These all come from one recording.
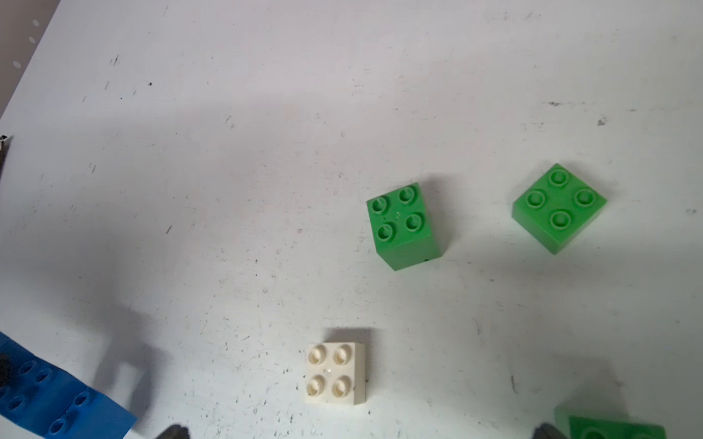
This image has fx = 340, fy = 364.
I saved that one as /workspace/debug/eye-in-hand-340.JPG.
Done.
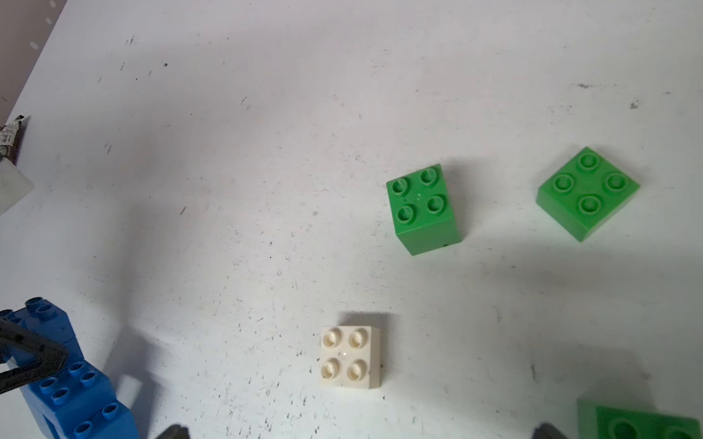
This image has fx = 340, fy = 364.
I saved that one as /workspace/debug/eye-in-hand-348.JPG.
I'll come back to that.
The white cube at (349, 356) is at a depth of 190 millimeters.
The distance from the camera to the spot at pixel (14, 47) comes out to 595 millimeters.
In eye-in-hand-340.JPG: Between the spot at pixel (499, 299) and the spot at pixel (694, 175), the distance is 117 millimeters.
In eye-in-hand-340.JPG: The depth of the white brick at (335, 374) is 192 millimeters.
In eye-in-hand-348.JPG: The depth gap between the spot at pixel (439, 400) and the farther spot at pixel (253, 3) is 201 millimeters.
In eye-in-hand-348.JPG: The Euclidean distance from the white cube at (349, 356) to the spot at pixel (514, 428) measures 91 millimeters.
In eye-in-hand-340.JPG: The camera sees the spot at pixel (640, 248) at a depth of 176 millimeters.
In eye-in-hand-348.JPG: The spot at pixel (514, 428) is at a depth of 165 millimeters.
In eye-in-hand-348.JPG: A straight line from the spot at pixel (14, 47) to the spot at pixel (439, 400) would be 808 millimeters long.
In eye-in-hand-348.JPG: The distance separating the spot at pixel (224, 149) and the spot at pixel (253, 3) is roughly 165 millimeters.
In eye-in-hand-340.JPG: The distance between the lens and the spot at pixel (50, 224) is 393 millimeters.
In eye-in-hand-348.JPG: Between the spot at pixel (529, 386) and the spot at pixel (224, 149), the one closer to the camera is the spot at pixel (529, 386).
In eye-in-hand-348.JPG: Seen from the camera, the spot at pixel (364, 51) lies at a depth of 296 millimeters.
